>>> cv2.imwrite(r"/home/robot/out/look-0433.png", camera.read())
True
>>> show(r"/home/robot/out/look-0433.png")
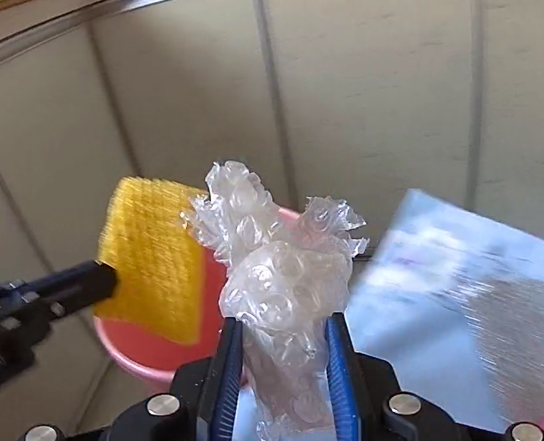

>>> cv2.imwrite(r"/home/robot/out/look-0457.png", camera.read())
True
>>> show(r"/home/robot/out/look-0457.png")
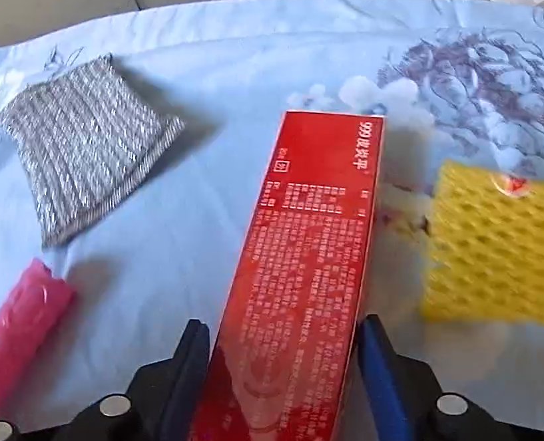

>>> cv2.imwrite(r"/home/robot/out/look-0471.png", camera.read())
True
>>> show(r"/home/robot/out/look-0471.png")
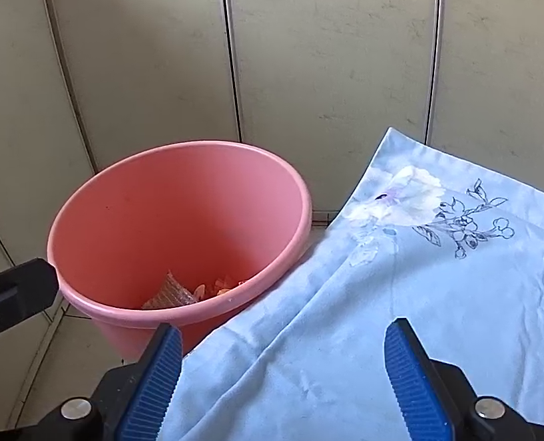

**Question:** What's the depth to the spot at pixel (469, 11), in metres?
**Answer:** 0.631 m

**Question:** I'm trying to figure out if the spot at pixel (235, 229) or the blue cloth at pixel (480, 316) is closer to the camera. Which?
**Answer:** The blue cloth at pixel (480, 316)

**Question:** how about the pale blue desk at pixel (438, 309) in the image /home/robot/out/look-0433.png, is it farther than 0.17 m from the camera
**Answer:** Yes

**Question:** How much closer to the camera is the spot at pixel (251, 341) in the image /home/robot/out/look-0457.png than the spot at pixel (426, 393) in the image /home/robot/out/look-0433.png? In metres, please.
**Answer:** 0.126 m

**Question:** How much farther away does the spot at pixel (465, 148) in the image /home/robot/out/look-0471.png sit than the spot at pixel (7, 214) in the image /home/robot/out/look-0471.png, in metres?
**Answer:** 0.191 m

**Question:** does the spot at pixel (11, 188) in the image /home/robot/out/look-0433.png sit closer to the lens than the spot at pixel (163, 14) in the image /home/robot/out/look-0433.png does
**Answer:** Yes

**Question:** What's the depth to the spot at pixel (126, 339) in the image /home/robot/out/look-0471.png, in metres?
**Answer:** 0.272 m

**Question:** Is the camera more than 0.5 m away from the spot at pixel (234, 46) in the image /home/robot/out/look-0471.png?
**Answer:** Yes

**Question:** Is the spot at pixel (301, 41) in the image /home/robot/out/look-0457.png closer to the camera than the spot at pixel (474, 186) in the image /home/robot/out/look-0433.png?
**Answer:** Yes

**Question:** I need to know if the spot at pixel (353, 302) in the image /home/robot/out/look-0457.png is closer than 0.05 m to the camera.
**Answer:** No

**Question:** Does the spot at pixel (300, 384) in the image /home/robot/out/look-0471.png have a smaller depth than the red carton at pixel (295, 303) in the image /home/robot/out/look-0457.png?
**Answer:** No

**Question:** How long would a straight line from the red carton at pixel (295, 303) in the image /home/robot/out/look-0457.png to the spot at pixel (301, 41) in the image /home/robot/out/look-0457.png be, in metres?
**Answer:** 0.150 m

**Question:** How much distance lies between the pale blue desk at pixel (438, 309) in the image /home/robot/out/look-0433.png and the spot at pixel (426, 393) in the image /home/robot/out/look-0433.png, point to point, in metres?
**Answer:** 0.070 m

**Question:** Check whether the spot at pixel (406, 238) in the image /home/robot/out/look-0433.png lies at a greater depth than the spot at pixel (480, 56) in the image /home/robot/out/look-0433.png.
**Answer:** No

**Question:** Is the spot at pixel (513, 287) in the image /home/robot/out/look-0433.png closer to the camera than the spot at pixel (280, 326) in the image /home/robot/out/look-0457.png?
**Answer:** No

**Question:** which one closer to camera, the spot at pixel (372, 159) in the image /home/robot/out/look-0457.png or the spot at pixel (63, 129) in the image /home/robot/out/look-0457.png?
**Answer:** The spot at pixel (372, 159) in the image /home/robot/out/look-0457.png

